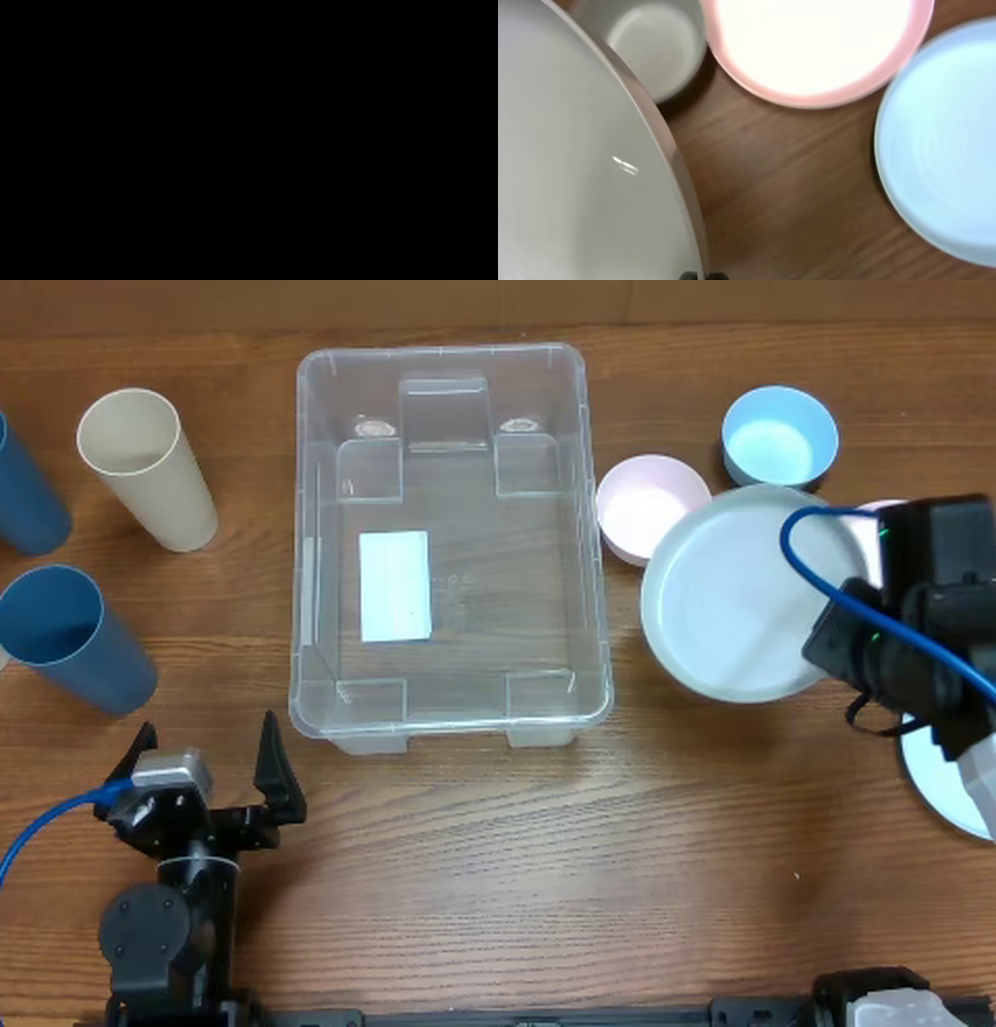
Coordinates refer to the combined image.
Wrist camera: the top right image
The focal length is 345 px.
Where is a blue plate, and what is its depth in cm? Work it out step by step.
Position in the image: (962, 137)
Edges: (958, 26), (958, 257)
Span in the image = 257 − 26 = 231 px
Physical span ≈ 18.0 cm
Distance = focal length × physical span / span in the image = 345 × 18.0 / 231 = 26.9 cm
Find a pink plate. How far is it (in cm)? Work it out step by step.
Position in the image: (813, 35)
Edges: (710, 43), (920, 43)
Span in the image = 920 − 710 = 210 px
Physical span ≈ 17.1 cm
Distance = focal length × physical span / span in the image = 345 × 17.1 / 210 = 28.1 cm
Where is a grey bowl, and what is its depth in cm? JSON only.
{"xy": [651, 31], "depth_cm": 31.9}
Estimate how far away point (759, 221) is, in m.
0.297
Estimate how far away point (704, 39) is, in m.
0.295
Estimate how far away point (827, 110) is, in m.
0.290
